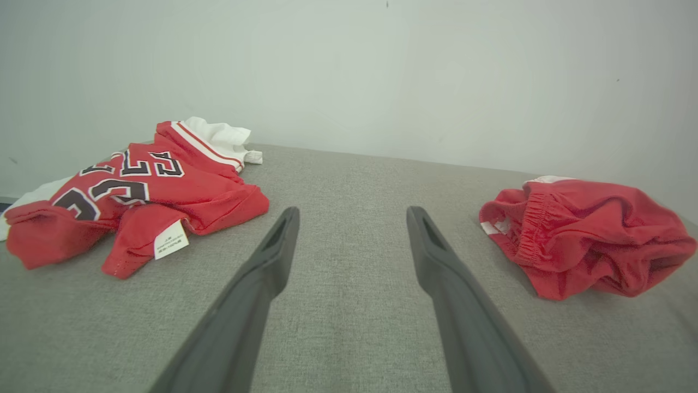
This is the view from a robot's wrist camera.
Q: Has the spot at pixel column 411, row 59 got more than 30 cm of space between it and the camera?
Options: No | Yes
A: Yes
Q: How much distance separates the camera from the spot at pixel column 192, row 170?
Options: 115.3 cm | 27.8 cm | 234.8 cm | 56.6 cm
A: 27.8 cm
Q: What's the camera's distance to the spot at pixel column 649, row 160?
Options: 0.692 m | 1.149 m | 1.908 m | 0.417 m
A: 0.692 m
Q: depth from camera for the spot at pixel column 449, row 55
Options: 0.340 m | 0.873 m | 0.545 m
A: 0.545 m
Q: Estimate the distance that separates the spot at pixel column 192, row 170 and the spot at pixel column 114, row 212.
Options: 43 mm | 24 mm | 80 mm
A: 80 mm
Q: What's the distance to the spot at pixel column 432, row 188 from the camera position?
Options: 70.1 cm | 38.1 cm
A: 38.1 cm
